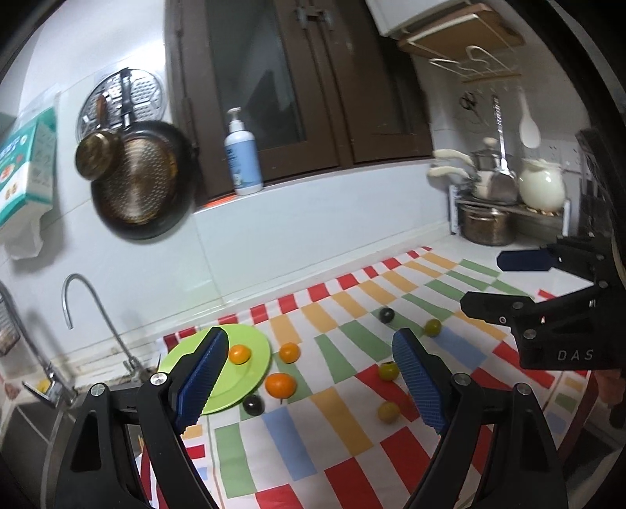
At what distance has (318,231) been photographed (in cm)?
52.8

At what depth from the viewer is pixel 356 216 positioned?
554 millimetres

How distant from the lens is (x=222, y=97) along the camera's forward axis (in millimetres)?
421

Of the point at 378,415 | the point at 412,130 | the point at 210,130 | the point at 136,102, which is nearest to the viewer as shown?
the point at 378,415

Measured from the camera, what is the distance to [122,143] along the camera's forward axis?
0.273 metres

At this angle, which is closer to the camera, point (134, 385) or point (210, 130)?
point (134, 385)

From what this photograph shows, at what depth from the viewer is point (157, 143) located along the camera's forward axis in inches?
12.07

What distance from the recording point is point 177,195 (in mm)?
359

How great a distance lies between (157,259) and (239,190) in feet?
0.706

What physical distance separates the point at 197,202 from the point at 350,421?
1.592 ft

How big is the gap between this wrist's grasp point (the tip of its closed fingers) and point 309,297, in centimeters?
39.2

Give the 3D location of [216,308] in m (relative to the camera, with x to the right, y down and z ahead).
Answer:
(-0.197, 0.089, 0.474)

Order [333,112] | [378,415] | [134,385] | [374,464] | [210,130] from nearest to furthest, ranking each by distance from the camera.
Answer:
[374,464] → [378,415] → [134,385] → [210,130] → [333,112]

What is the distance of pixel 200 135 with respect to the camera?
42.3 centimetres

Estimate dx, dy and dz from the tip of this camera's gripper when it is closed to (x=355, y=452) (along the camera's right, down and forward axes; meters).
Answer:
(0.048, 0.164, 0.067)

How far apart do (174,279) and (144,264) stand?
7.1 centimetres

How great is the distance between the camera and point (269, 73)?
17.32 inches

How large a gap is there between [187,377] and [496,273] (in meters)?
0.583

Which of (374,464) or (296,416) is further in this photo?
(296,416)

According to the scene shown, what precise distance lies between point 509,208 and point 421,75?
52.7cm

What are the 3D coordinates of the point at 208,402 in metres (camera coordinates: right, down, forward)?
(-0.146, 0.195, 0.281)

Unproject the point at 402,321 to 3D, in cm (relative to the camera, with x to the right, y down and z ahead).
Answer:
(15.8, 9.6, 38.6)

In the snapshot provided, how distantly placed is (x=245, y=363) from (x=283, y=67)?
2.162 feet

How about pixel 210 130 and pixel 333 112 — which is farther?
pixel 333 112

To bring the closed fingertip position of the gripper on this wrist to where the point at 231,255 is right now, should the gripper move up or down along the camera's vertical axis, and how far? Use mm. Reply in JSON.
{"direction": "up", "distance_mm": 56}

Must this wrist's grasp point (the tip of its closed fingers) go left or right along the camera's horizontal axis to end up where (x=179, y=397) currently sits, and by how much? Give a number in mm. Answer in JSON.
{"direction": "left", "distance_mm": 45}

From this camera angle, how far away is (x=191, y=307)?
458 millimetres
